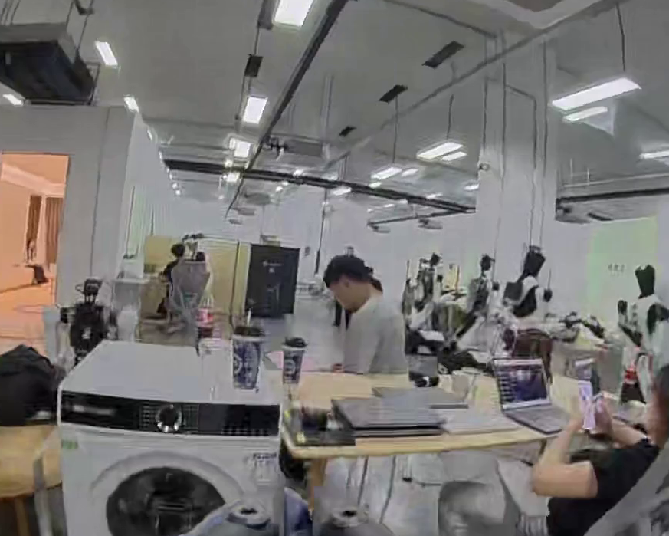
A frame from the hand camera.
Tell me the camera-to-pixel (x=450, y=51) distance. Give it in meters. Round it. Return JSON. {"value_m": 6.9}
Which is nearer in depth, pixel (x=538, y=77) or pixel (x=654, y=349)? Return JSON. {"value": "pixel (x=654, y=349)"}
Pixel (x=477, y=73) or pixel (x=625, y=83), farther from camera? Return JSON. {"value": "pixel (x=477, y=73)"}
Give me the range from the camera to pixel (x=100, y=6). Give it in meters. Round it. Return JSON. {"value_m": 5.5}
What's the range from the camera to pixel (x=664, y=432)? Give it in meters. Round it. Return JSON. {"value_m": 0.8}
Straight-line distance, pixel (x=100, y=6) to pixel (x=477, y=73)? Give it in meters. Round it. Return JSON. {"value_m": 5.9}
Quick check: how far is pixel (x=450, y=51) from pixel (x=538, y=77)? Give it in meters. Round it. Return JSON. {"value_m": 1.6}
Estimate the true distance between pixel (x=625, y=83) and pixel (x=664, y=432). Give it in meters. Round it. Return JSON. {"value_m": 4.3}
